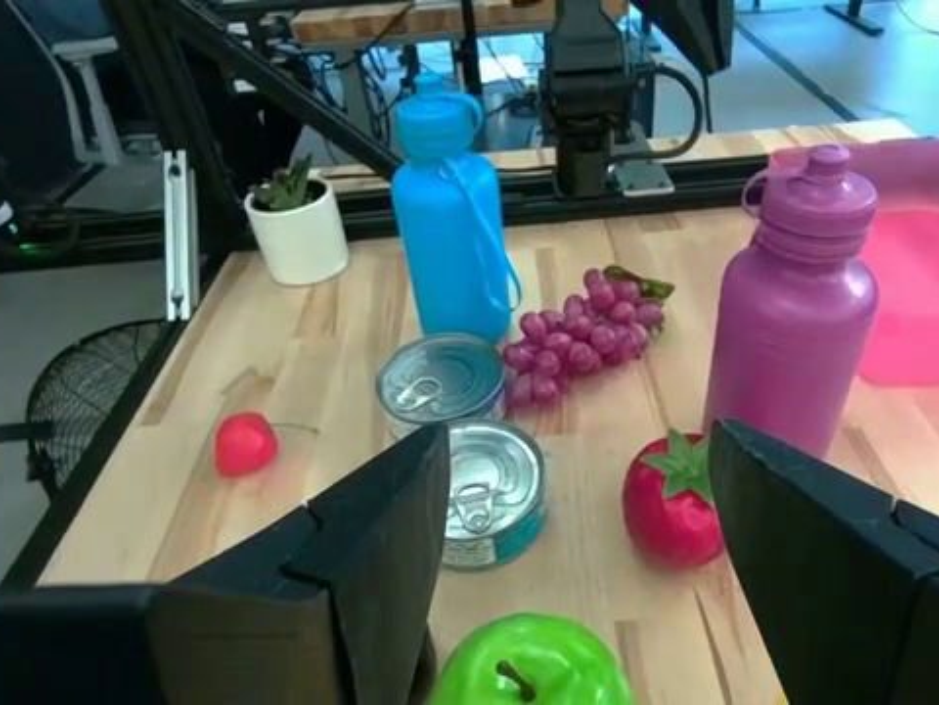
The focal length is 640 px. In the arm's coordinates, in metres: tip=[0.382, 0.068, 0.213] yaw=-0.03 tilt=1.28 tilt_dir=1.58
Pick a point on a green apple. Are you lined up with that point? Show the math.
Green apple: at (521, 664)
Going straight down, the gripper lands: below the picture
Offset right in the picture ≈ -0.033 m
Offset up in the picture ≈ 0.040 m
Picture right, in the arm's axes = (cos(yaw), sin(yaw)) = (cos(-0.03), sin(-0.03)) = (1.000, -0.030)
Picture up, in the arm's axes = (-sin(yaw), cos(yaw)) = (0.030, 1.000)
Move = offset right · picture right + offset up · picture up = -0.033 · (1.000, -0.030) + 0.040 · (0.030, 1.000) = (-0.032, 0.041) m
New position = tip + move = (0.382, 0.068) + (-0.032, 0.041) = (0.350, 0.109) m
Length of the move = √((-0.032)² + 0.041²) = 0.052 m
Lined up (within 0.02 m)? 0.052 ≥ 0.02, so no
